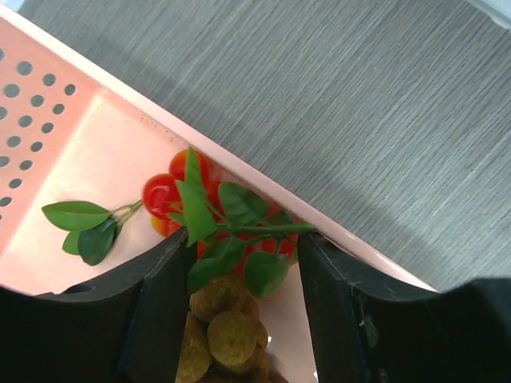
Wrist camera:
- How far away does the green leaf located at x=73, y=215 sit from the point where this was shot, in inches? Answer in a sentence.
- The camera is 8.3 inches from the green leaf located at x=73, y=215.
- Whats the length of the green leaf located at x=73, y=215
Give it in inches. Tell me briefly.
- close to 1.7 inches
- Measure the pink basket located at x=82, y=137 to the green leaf located at x=73, y=215, straight line. Give it in inches. Tell me briefly.
- 2.2 inches or so.
- Let me know the depth of the pink basket. Give it in inches. Tell me briefly.
- Around 8.7 inches.
